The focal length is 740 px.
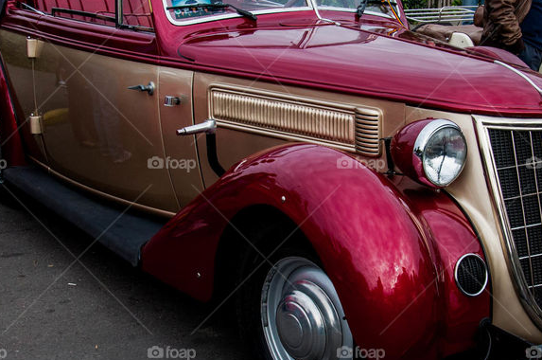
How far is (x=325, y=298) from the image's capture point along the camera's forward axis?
259 cm

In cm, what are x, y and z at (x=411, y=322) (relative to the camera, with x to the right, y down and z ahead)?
(44, 44, 227)

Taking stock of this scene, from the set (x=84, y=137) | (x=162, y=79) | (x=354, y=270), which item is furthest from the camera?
(x=84, y=137)

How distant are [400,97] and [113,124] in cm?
191

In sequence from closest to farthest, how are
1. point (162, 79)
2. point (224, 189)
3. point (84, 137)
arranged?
point (224, 189) → point (162, 79) → point (84, 137)

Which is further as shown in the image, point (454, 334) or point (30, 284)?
point (30, 284)

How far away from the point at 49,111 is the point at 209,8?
149 centimetres

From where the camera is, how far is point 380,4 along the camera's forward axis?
4.18m

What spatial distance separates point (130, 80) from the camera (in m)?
3.89

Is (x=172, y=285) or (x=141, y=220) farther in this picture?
(x=141, y=220)

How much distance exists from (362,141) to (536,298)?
2.85 feet

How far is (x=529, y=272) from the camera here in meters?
2.54

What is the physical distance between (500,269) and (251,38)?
1686mm

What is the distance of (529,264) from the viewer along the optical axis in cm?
254

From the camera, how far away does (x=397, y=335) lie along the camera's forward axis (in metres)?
2.27

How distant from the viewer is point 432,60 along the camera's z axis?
9.74 feet

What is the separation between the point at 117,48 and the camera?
13.1 feet

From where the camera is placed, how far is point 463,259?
241cm

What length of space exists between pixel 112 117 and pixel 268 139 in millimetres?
1248

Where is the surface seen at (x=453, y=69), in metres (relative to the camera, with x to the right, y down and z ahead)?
(0.70, -0.42, 2.81)

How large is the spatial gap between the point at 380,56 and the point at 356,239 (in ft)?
3.30

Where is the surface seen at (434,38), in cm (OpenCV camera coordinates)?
(88, -76, 393)

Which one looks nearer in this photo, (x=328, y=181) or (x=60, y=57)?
(x=328, y=181)
